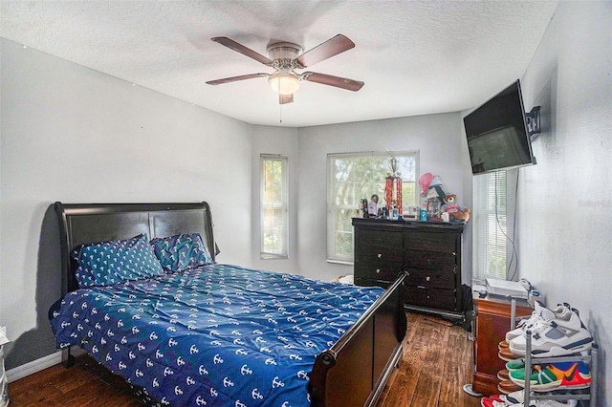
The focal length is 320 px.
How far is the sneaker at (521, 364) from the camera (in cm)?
162.2
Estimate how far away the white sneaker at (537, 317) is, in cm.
160.9
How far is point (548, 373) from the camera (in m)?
1.383
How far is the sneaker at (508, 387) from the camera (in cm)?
190.4
